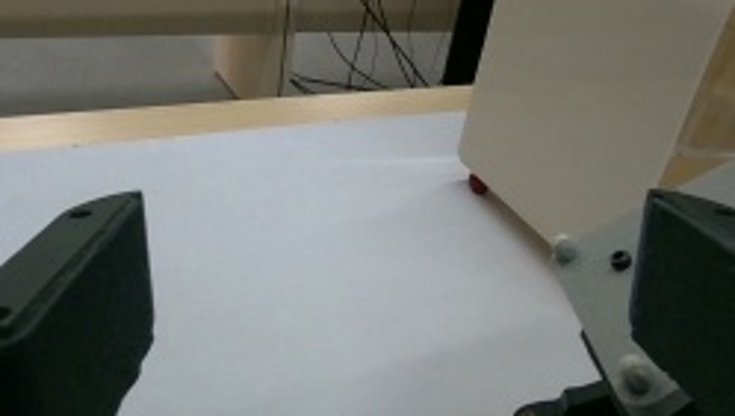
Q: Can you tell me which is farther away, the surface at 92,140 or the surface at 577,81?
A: surface at 92,140
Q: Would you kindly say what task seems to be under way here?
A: Unclear; the gripper is open over a white surface.
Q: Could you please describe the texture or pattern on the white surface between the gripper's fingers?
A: It looks plain and smooth, with faint soft shadows and no clear pattern.
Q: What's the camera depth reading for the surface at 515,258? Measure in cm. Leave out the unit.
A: 39.5
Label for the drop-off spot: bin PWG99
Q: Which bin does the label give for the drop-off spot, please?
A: Bin PWG99
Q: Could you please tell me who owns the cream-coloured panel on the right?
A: Sorry, the photo can't show that.
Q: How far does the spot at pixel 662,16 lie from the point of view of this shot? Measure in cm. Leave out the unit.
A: 28.7
